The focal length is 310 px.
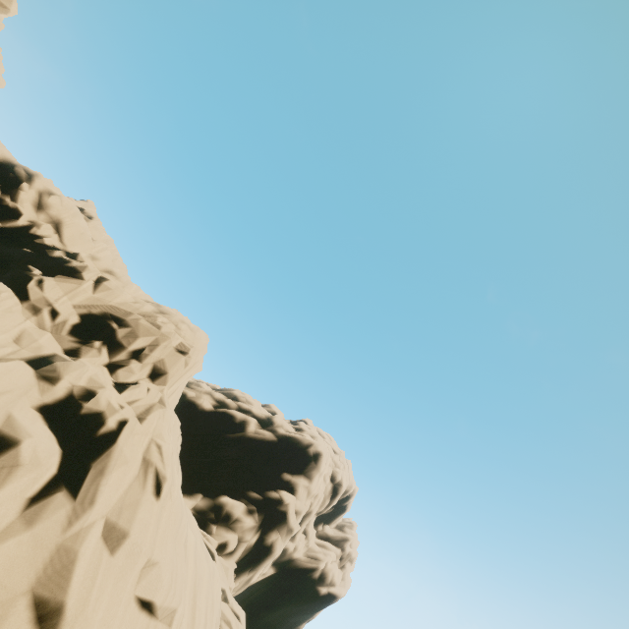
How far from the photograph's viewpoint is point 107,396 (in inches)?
477

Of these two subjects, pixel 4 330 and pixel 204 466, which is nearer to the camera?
pixel 4 330

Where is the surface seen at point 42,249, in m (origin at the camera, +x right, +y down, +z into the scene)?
(-16.62, -4.00, 19.23)

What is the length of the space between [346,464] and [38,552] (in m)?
35.3

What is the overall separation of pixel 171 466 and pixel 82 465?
9.70 ft

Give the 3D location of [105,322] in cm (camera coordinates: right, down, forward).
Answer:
(-1129, 45, 1700)

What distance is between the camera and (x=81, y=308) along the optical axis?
1680 cm

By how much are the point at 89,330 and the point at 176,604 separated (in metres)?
12.8

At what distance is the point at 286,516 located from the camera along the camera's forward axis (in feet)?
84.9

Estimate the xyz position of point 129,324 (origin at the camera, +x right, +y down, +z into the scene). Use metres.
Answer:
(-10.44, 0.58, 17.72)

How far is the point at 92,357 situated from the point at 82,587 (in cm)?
1029

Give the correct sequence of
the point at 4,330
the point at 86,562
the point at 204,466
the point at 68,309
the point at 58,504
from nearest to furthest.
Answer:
the point at 86,562 < the point at 58,504 < the point at 4,330 < the point at 68,309 < the point at 204,466

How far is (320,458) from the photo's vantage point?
101 feet

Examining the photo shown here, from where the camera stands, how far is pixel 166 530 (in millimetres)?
9867

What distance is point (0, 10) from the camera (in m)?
16.4

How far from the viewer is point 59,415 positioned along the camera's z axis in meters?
10.5

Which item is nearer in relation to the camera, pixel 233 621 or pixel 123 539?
pixel 123 539

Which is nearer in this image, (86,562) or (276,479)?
(86,562)

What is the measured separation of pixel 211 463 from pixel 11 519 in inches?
777

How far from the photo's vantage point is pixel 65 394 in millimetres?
11203

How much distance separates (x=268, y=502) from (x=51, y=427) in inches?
787

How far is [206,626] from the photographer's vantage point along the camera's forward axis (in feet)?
35.3

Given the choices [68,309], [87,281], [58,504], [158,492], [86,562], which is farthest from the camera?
[87,281]
